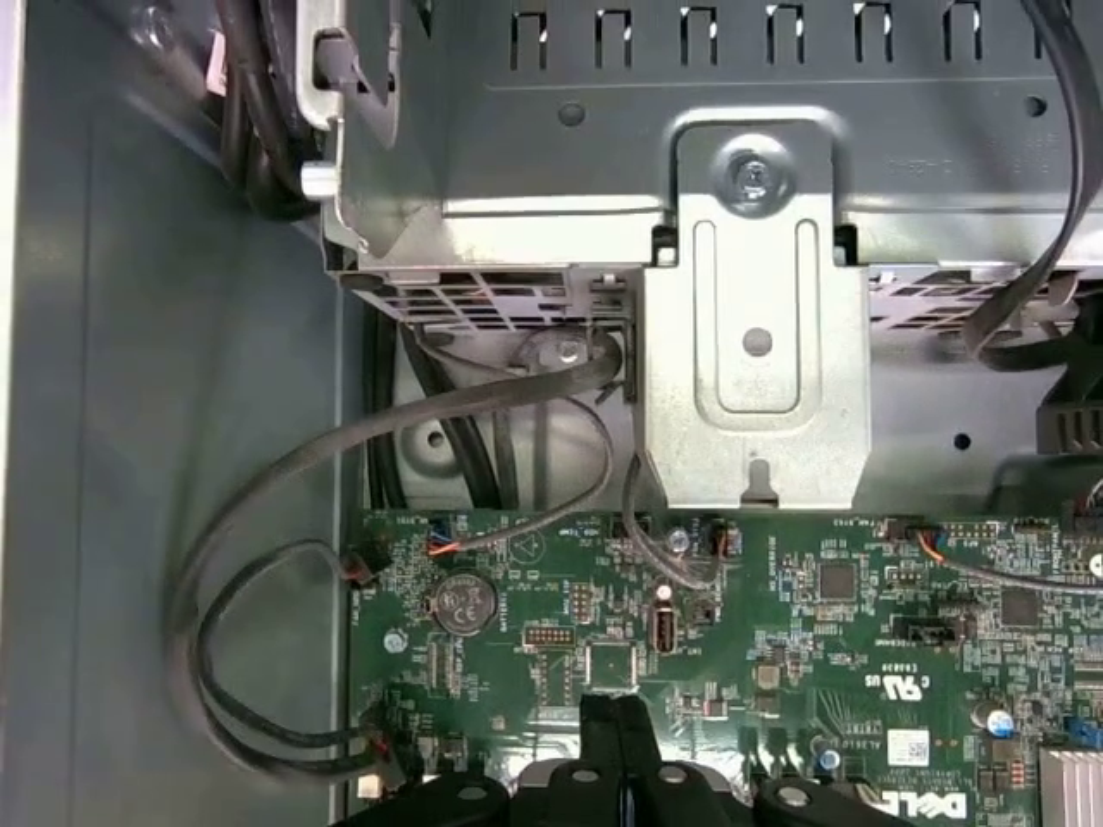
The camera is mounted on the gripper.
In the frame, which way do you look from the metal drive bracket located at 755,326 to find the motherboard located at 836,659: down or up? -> down
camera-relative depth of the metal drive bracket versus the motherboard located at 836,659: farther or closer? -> closer
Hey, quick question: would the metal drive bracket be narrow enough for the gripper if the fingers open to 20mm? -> nope
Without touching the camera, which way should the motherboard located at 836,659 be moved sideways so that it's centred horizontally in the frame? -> left
